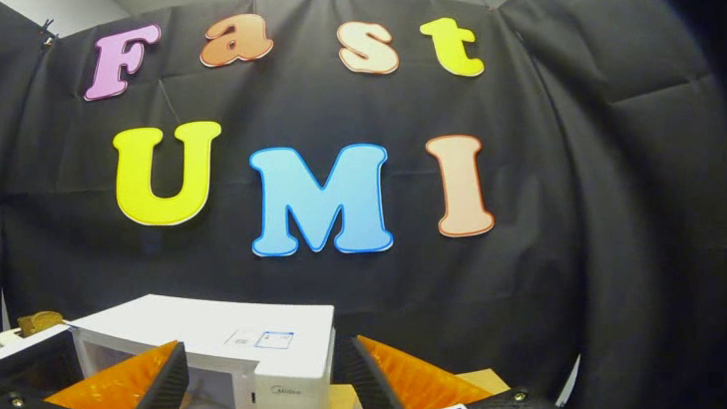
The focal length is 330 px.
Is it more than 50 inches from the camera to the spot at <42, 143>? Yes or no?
no
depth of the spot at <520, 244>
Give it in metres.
The spot at <520, 244> lies at roughly 0.819 metres from the camera.
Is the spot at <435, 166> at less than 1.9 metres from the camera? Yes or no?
yes
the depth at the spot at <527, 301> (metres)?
The distance between the lens and the spot at <527, 301> is 0.799 metres.
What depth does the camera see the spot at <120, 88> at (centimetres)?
The camera is separated from the spot at <120, 88> by 69.0 centimetres.
